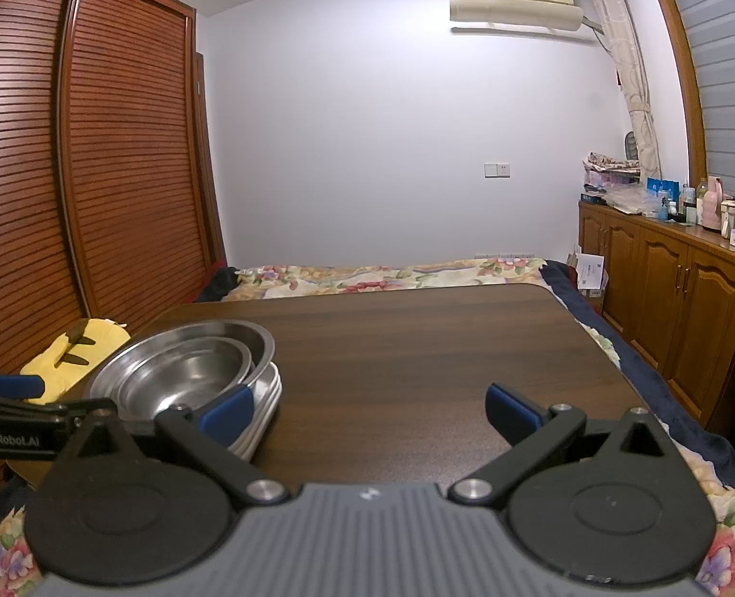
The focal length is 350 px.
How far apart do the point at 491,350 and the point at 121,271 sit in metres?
1.129

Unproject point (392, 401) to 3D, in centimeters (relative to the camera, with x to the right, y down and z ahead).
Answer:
(2.3, 9.3, 31.1)

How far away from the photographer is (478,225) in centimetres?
222.4

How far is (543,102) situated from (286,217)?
6.340ft

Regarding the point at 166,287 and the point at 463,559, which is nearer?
the point at 463,559

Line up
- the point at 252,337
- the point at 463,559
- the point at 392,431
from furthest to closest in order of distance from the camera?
the point at 252,337, the point at 392,431, the point at 463,559

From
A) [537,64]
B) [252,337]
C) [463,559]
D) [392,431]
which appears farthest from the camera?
[537,64]

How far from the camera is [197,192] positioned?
54.42 inches

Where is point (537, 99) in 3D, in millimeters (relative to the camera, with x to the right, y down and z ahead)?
(1106, -1314, 1858)

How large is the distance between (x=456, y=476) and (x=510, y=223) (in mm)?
2246

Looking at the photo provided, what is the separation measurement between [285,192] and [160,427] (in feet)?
7.980

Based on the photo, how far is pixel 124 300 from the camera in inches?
38.71

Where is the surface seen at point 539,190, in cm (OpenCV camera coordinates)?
(113.2, -72.0, 207.2)

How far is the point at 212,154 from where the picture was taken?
229.5 cm

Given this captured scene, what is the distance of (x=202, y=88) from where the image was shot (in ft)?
6.754

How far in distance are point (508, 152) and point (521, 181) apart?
0.214 m

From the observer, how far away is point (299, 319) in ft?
1.691

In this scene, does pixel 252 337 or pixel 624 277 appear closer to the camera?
pixel 252 337

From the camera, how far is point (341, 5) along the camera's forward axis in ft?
5.889

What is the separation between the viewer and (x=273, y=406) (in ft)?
0.969

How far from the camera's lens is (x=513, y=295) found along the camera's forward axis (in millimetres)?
508

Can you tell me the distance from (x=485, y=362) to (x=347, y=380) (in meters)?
0.145

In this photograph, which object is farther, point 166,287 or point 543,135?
point 543,135
